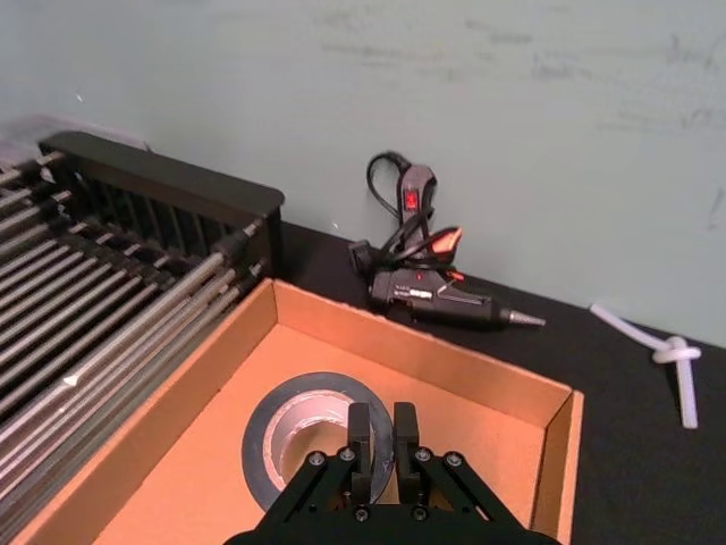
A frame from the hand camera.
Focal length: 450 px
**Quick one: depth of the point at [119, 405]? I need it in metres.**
Approximately 0.215 m.

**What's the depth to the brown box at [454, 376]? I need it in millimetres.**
The depth is 273 mm.

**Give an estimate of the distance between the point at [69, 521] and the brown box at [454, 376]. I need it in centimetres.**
Close to 20.5 cm.

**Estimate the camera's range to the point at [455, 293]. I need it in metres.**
Approximately 0.313 m.

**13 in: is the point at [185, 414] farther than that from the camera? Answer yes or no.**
No

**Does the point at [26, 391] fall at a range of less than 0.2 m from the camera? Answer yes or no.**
No

